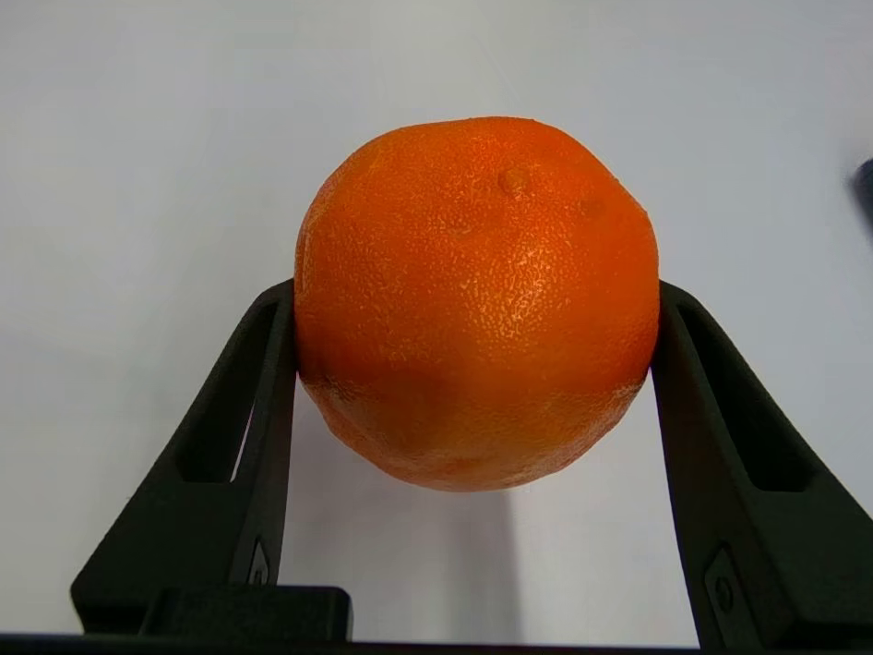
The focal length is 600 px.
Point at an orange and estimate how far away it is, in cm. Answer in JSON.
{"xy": [474, 286], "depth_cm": 9.4}
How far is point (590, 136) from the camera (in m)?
0.30
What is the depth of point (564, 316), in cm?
9.5
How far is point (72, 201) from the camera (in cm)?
23.7
